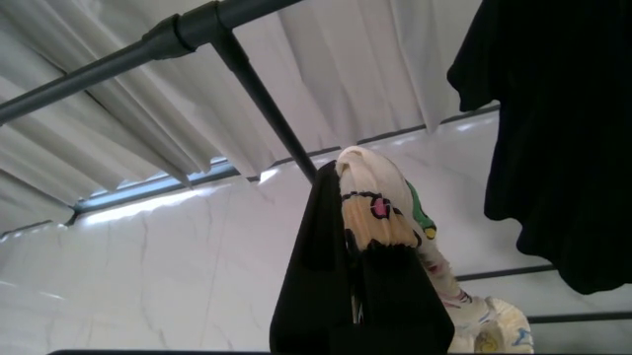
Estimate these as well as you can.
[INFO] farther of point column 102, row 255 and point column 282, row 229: point column 102, row 255
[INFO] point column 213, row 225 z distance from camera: 1.67 meters
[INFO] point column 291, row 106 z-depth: 1.43 meters
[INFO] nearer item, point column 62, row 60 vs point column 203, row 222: point column 62, row 60
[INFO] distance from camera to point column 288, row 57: 1.21 meters
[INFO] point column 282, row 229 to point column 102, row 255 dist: 1.18 meters
